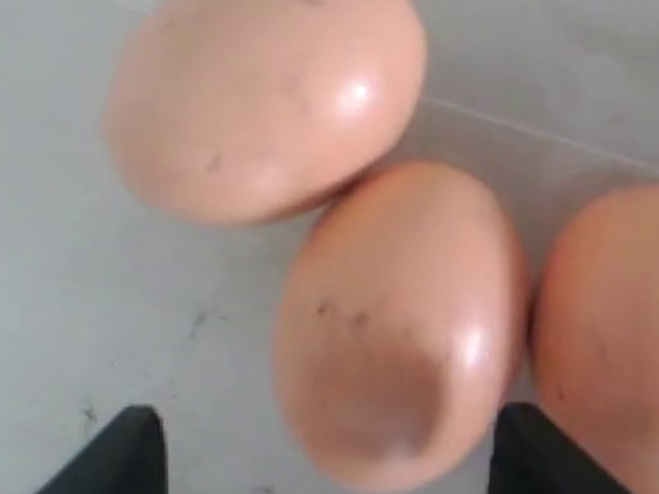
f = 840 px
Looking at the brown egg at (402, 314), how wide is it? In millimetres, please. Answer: 41 millimetres
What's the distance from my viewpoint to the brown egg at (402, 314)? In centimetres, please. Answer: 13 centimetres
